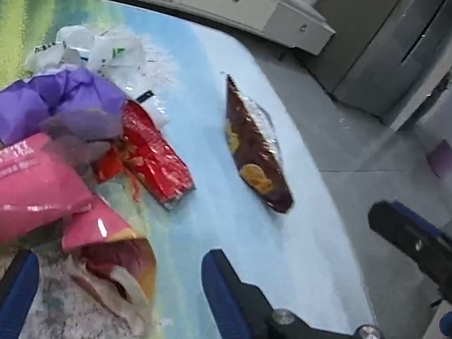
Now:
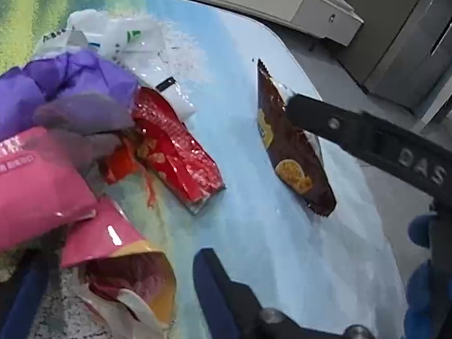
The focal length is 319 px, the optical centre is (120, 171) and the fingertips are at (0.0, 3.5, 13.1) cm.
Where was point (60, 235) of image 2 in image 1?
[56, 226]
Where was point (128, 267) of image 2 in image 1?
[115, 253]
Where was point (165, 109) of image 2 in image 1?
[144, 119]
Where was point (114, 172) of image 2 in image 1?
[104, 173]
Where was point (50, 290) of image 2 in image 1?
[48, 274]
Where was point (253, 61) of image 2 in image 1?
[222, 74]
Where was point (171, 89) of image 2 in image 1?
[149, 101]
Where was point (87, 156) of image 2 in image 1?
[85, 160]
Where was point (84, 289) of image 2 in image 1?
[81, 269]
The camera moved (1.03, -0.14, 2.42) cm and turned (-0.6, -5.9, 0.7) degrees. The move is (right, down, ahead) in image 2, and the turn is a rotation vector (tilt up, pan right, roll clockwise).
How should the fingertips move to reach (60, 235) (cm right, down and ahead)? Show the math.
Same point in image 1: (56, 226)
Lens distortion: small
Without the rotation = (56, 226) rotated by (0.6, 5.9, -0.7) degrees = (90, 222)
Parallax in x = 90 - 60 = 30 px
Pixels from centre = 90 - 120 = -30 px
Depth = (focal length * move right - pixels from centre * move ahead) / parallax = (319 * 1.03 - (-30) * 2.42) / 30 = (328.57 - (-72.6)) / 30 = 401.17 / 30 = 13.4 cm
Right of the camera = (x - centre x) * depth / focal length = (60 - 120) * 13.4 / 319 = -2.5 cm
Down from the camera = (y - centre y) * depth / focal length = (235 - 171) * 13.4 / 319 = 2.7 cm
From the fingertips = (right, down, depth) - fingertips = (-2.5, 2.7, 13.4) - (0.0, 3.5, 13.1) = (-2.5, -0.8, 0.3) cm
Between the fingers? maybe
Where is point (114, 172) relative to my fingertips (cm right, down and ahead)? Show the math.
Same point in image 1: (104, 173)
Lens distortion: small
Without the rotation = (104, 173) rotated by (0.6, 5.9, -0.7) degrees = (137, 170)
Parallax in x = 137 - 114 = 23 px
Pixels from centre = 137 - 120 = 17 px
Depth = (focal length * move right - pixels from centre * move ahead) / parallax = (319 * 1.03 - 17 * 2.42) / 23 = (328.57 - 41.14) / 23 = 287.43 / 23 = 12.5 cm
Right of the camera = (x - centre x) * depth / focal length = (114 - 120) * 12.5 / 319 = -0.2 cm
Down from the camera = (y - centre y) * depth / focal length = (172 - 171) * 12.5 / 319 = 0.0 cm
From the fingertips = (right, down, depth) - fingertips = (-0.2, 0.0, 12.5) - (0.0, 3.5, 13.1) = (-0.2, -3.5, -0.6) cm
Between the fingers? no
